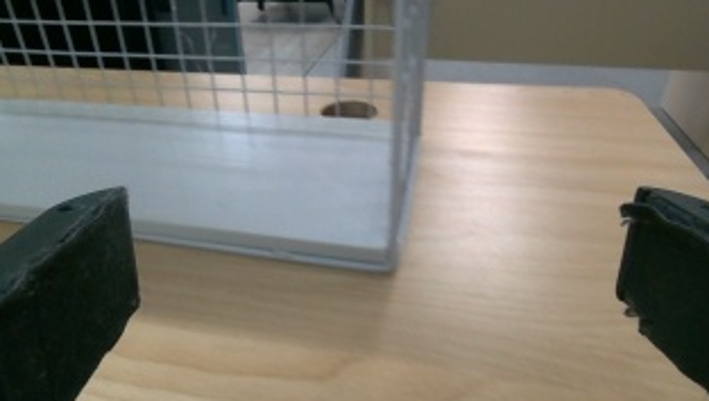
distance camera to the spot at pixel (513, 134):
38.3 cm
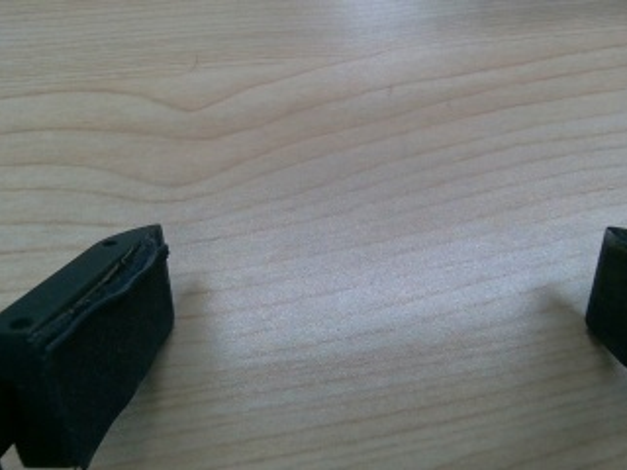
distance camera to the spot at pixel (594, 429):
8.4 cm
